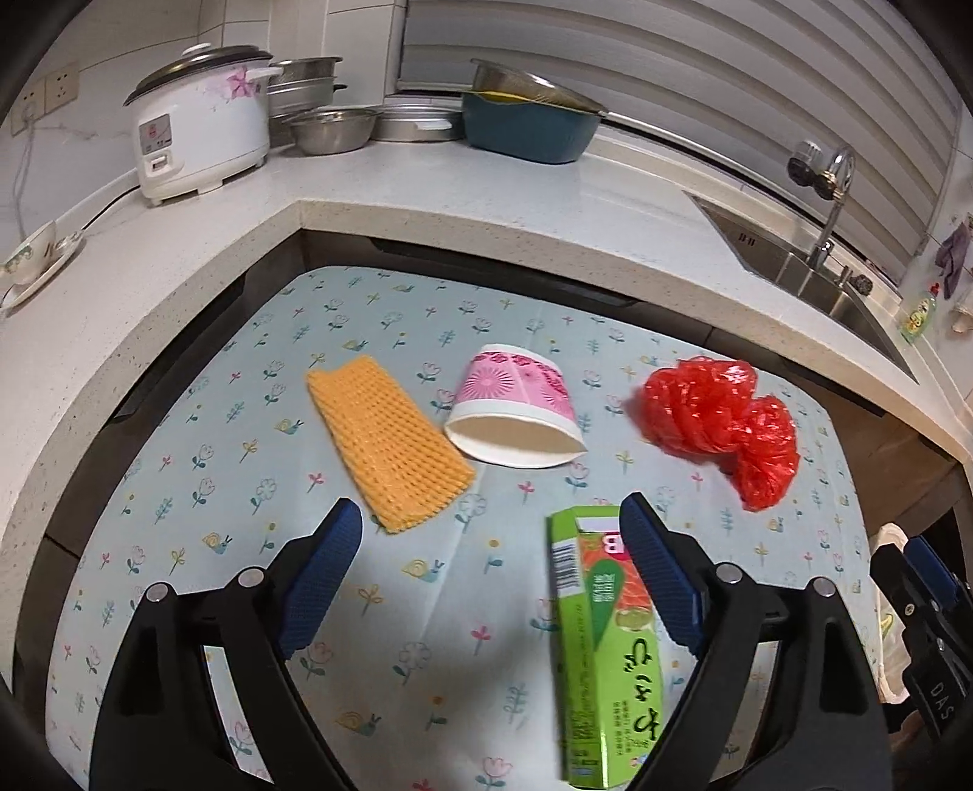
the green carton @ (599, 639) is the destination; in depth from the camera, the pink paper cup goes closer
The vertical direction in the picture that takes the pink paper cup to the green carton @ (599, 639) is down.
